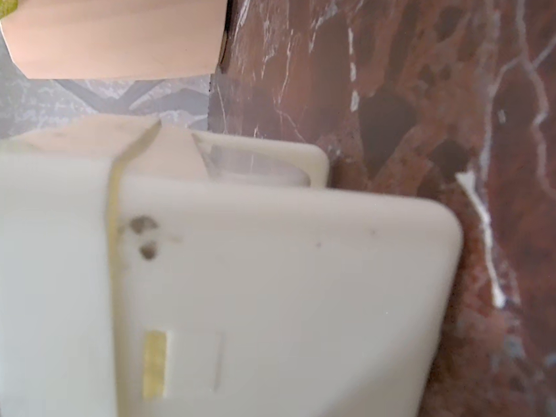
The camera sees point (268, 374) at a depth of 0.083 m.
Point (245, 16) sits 0.346 m from the camera.
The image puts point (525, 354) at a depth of 0.073 m.
